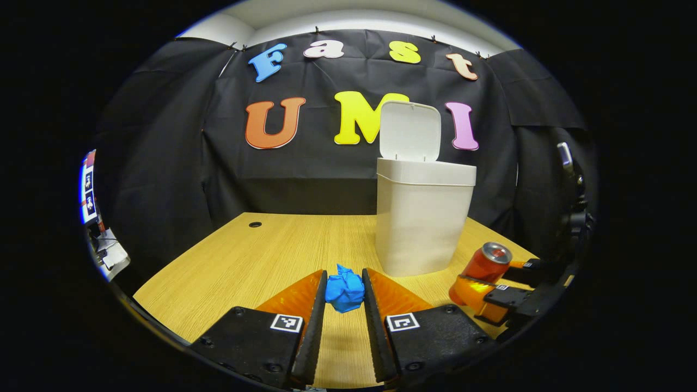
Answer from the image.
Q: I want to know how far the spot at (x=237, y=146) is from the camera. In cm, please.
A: about 63.2 cm
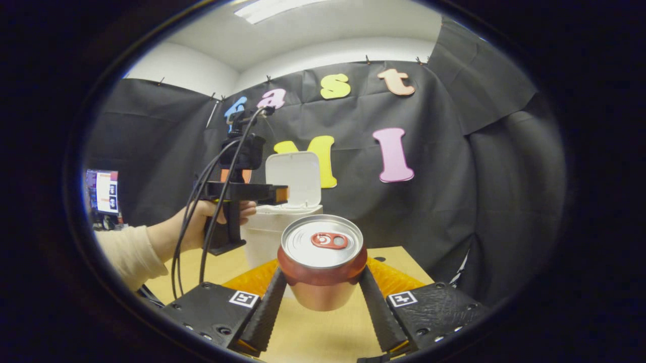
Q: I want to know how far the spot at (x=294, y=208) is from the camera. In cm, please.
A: about 49.7 cm
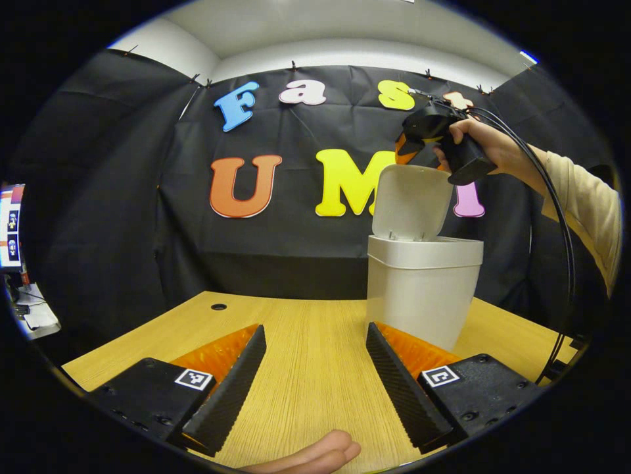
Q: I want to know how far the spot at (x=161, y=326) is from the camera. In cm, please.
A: about 36.6 cm
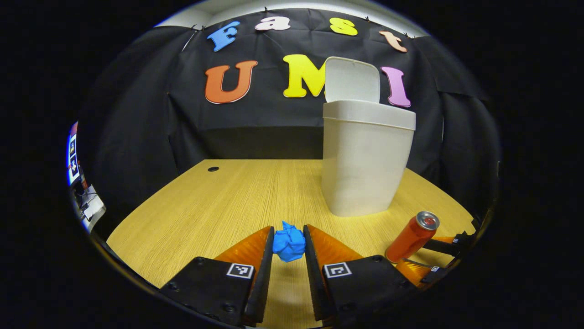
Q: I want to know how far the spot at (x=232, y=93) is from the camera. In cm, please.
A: about 57.6 cm
